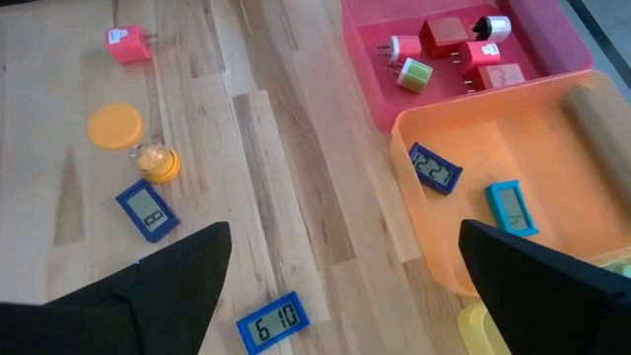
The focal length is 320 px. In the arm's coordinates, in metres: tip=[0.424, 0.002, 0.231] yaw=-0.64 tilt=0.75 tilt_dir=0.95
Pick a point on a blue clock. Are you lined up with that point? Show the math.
Blue clock: pixel (152, 216)
Where the gripper would land if it went straight down: (335, 283)
Offset right in the image ≈ -0.191 m
Offset up in the image ≈ 0.064 m
Image right, in the arm's axes = (cos(yaw), sin(yaw)) = (cos(-0.64), sin(-0.64)) = (0.802, -0.597)
Image up, in the arm's axes = (-sin(yaw), cos(yaw)) = (0.597, 0.802)
Move = offset right × image right + offset up × image up = -0.191 × (0.802, -0.597) + 0.064 × (0.597, 0.802) = (-0.115, 0.165) m
New position = tip + move = (0.424, 0.002) + (-0.115, 0.165) = (0.309, 0.167) m
Distance to move = √((-0.115)² + 0.165²) = 0.201 m
Lined up (within 0.02 m)? 0.201 ≥ 0.02, so no
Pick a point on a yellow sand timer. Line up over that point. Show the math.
Yellow sand timer: pixel (114, 123)
Where the gripper would land if it went straight down: (335, 283)
Offset right in the image ≈ -0.191 m
Offset up in the image ≈ 0.121 m
Image right, in the arm's axes = (cos(yaw), sin(yaw)) = (cos(-0.64), sin(-0.64)) = (0.802, -0.597)
Image up, in the arm's axes = (-sin(yaw), cos(yaw)) = (0.597, 0.802)
Move = offset right × image right + offset up × image up = -0.191 × (0.802, -0.597) + 0.121 × (0.597, 0.802) = (-0.081, 0.211) m
New position = tip + move = (0.424, 0.002) + (-0.081, 0.211) = (0.343, 0.213) m
Distance to move = √((-0.081)² + 0.211²) = 0.226 m
Already lined up (within 0.02 m)? 0.226 ≥ 0.02, so no
